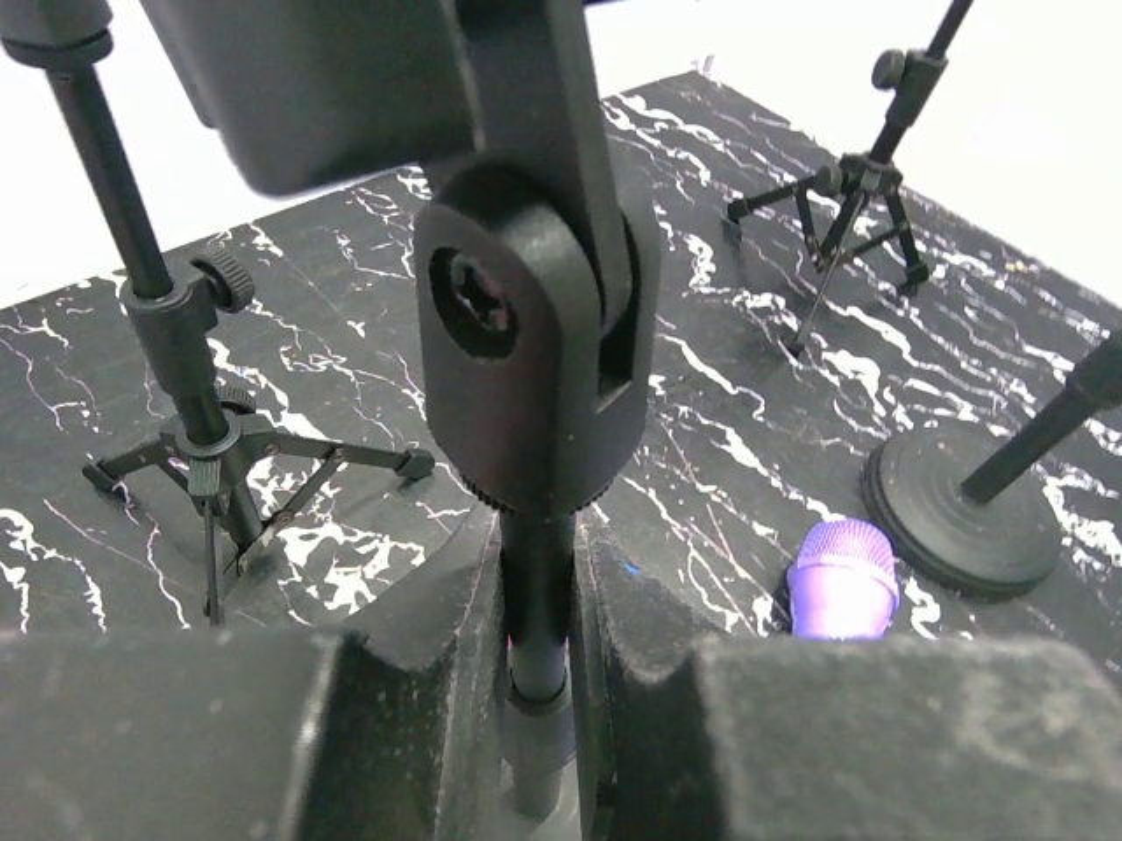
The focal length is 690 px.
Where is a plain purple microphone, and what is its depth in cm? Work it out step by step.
Position in the image: (844, 570)
Edges: (788, 579), (894, 579)
Span in the image = 894 - 788 = 106 px
True span ≈ 4.7 cm
Distance from the camera = focal length · true span / span in the image = 690 · 4.7 / 106 = 30.6 cm
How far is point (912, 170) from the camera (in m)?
0.647
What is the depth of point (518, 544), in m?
0.105
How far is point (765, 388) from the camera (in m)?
0.443
